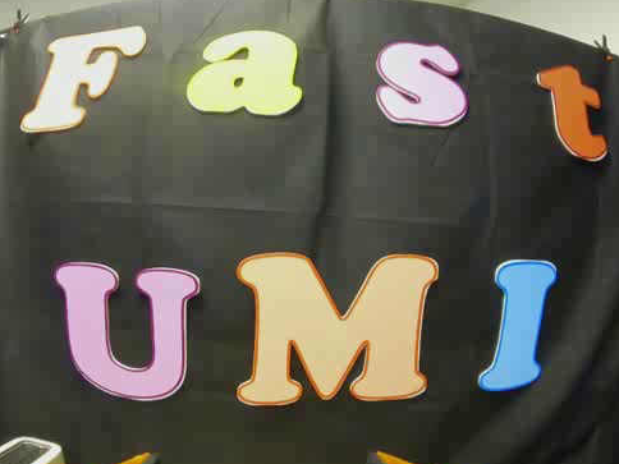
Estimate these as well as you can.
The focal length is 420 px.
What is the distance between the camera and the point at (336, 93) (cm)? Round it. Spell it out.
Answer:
seventy-five centimetres
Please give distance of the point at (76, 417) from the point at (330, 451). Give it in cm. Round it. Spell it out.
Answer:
fifty-four centimetres
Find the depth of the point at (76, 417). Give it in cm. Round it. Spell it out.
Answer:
sixty-seven centimetres
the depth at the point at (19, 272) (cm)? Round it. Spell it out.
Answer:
seventy-one centimetres
